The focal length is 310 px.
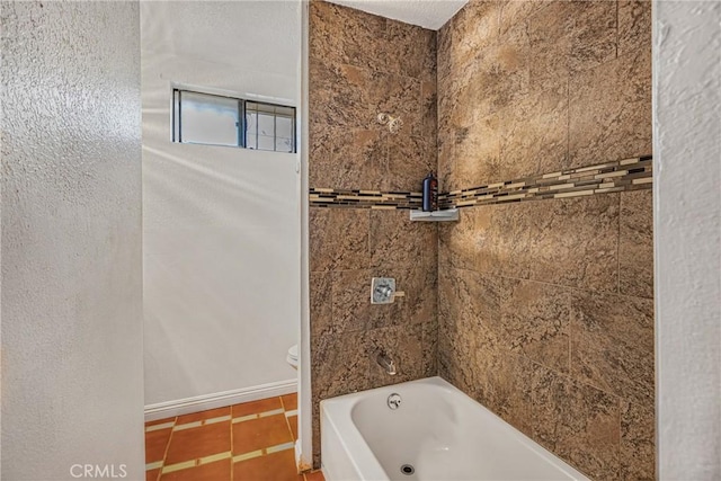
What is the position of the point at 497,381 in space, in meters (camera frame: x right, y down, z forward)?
(0.68, 0.70, 1.55)

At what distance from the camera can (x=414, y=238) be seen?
6.24 feet

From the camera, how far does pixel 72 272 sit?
63 cm

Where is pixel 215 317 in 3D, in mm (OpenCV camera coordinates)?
(-1074, 568, 2297)

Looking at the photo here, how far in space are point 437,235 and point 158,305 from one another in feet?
6.45

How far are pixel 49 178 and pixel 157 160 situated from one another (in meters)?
1.84

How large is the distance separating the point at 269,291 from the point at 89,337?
5.81 ft

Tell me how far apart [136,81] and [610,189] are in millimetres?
1736

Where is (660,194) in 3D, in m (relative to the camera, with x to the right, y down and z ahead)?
(0.29, -0.04, 0.30)

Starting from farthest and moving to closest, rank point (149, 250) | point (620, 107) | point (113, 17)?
point (149, 250) > point (620, 107) > point (113, 17)

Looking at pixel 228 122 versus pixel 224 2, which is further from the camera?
pixel 228 122

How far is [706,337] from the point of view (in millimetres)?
270

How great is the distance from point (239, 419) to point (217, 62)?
2564 mm

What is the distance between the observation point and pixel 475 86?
1651mm

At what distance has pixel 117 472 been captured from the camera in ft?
2.78

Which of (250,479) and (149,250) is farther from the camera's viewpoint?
(149,250)

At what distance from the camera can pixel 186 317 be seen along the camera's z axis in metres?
2.22

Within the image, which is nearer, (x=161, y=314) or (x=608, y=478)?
(x=608, y=478)

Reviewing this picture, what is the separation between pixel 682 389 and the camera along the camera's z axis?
28 cm

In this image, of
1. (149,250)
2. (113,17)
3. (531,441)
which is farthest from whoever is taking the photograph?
(149,250)

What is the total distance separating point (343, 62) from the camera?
5.67 ft

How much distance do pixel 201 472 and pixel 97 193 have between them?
5.44ft

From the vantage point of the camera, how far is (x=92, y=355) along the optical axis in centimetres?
71
